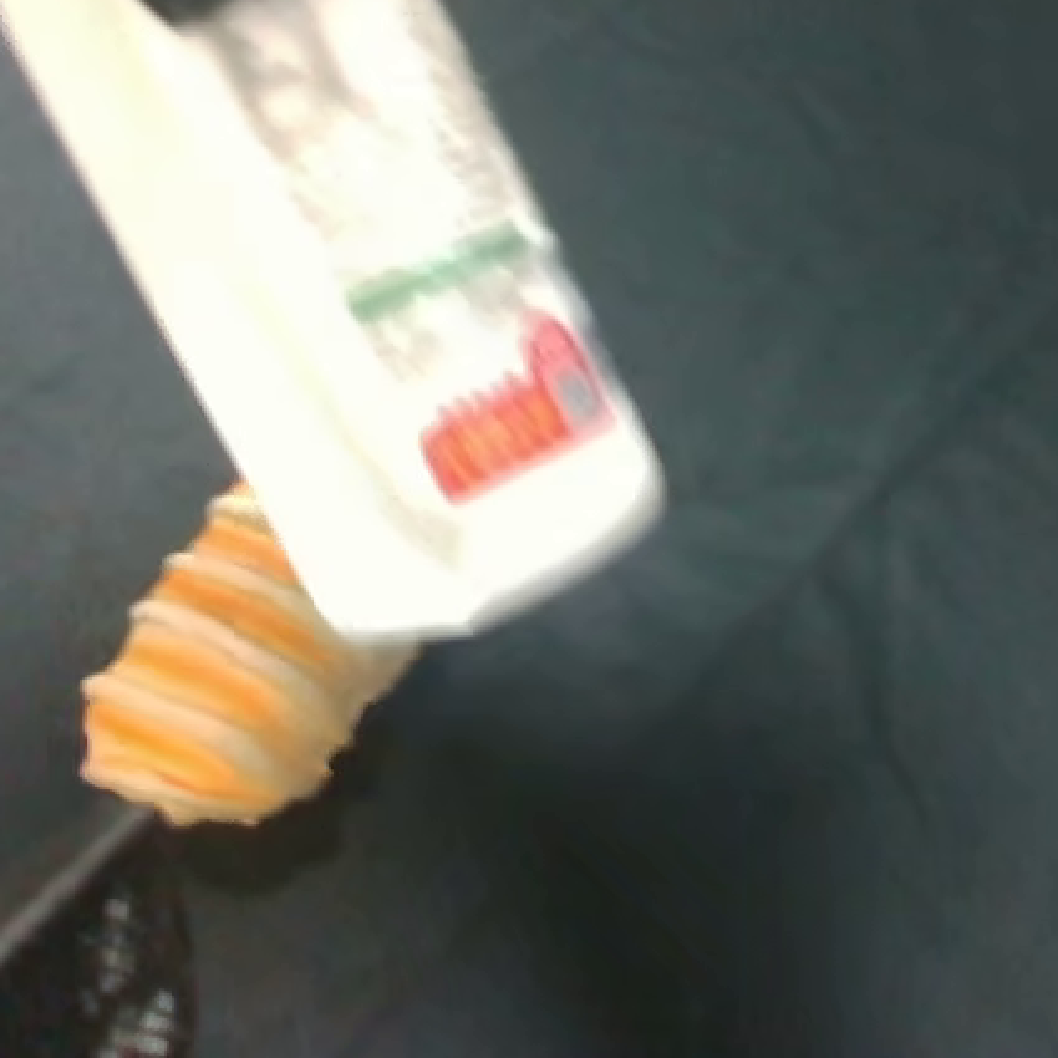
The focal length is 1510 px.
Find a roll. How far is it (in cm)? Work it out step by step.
Location: (215, 685)
Opposite edges: (132, 609), (336, 755)
Span in pixels = sqrt((336 - 132)^2 + (755 - 609)^2) = 251 px
Real span: about 6.3 cm
Depth = focal length * real span / span in pixels = 1510 * 6.3 / 251 = 37.9 cm
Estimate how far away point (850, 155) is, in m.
0.499
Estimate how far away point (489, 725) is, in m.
0.399
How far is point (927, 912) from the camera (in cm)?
37.7
